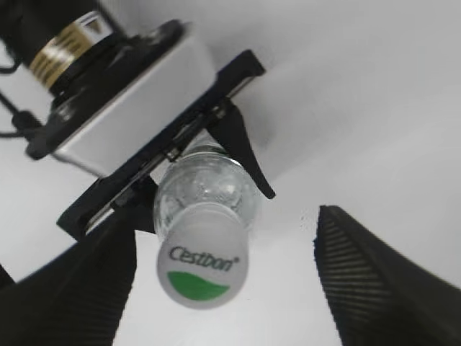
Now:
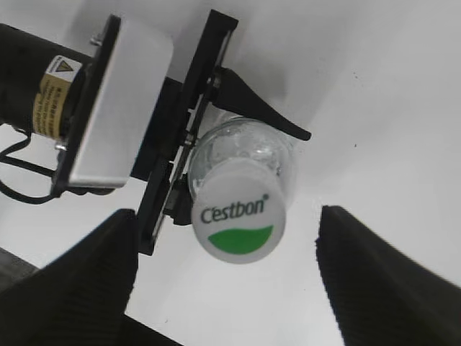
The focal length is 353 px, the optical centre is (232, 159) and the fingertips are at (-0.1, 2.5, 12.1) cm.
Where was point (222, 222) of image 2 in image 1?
[187, 264]
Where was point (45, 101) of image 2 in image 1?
[57, 48]
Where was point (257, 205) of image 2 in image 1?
[225, 263]
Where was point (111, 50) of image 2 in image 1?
[162, 54]
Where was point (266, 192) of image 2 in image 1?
[238, 256]
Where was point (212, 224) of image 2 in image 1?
[177, 262]
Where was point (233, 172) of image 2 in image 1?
[216, 225]
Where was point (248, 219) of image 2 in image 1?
[212, 271]
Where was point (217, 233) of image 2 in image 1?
[178, 272]
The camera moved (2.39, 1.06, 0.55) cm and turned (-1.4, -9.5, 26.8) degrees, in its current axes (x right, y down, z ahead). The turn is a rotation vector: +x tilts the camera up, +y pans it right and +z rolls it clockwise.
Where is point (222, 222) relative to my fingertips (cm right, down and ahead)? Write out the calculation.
Same point in image 1: (187, 264)
Lens distortion: small
Without the rotation = (187, 264) rotated by (1.4, 9.5, -26.8) degrees = (294, 251)
Shift in x = 294 - 222 = 72 px
Pixels from centre = 294 - 232 = 62 px
Depth = (focal length * move right - pixels from centre * move ahead) / shift = (353 * 2.39 - 62 * 0.55) / 72 = (843.67 - 34.1) / 72 = 809.57 / 72 = 11.2 cm
Right of the camera = (x - centre x) * depth / focal length = (222 - 232) * 11.2 / 353 = -0.3 cm
Down from the camera = (y - centre y) * depth / focal length = (222 - 159) * 11.2 / 353 = 2.0 cm
From the fingertips = (right, down, depth) - fingertips = (-0.3, 2.0, 11.2) - (-0.1, 2.5, 12.1) = (-0.2, -0.5, -0.9) cm
Would the fingertips close on that exact spot? yes
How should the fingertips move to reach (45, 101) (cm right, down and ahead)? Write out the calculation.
Same point in image 1: (57, 48)
Lens distortion: small
Without the rotation = (57, 48) rotated by (1.4, 9.5, -26.8) degrees = (92, 119)
Shift in x = 92 - 45 = 47 px
Pixels from centre = 92 - 232 = -140 px
Depth = (focal length * move right - pixels from centre * move ahead) / shift = (353 * 2.39 - (-140) * 0.55) / 47 = (843.67 - (-77)) / 47 = 920.67 / 47 = 19.6 cm
Right of the camera = (x - centre x) * depth / focal length = (45 - 232) * 19.6 / 353 = -10.4 cm
Down from the camera = (y - centre y) * depth / focal length = (101 - 159) * 19.6 / 353 = -3.2 cm
From the fingertips = (right, down, depth) - fingertips = (-10.4, -3.2, 19.6) - (-0.1, 2.5, 12.1) = (-10.3, -5.7, 7.5) cm
Would the fingertips close on that exact spot? no
